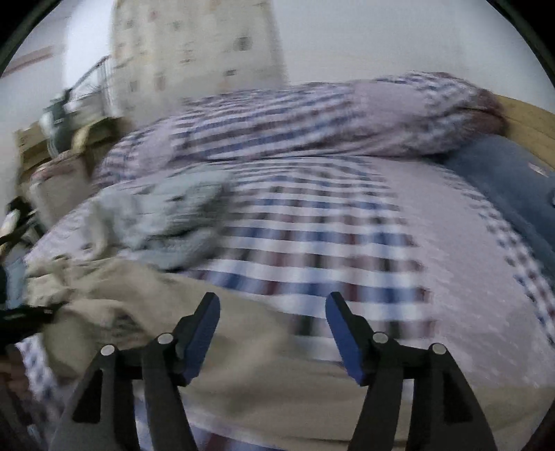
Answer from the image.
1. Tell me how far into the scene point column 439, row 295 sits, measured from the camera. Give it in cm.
20.4 centimeters.
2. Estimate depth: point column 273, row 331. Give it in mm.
194 millimeters.
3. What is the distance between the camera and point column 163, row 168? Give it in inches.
26.8 inches.
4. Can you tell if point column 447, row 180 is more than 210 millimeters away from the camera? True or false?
True.
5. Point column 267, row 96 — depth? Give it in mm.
662 millimeters.
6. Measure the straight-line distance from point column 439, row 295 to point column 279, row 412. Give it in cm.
22.9 centimeters.
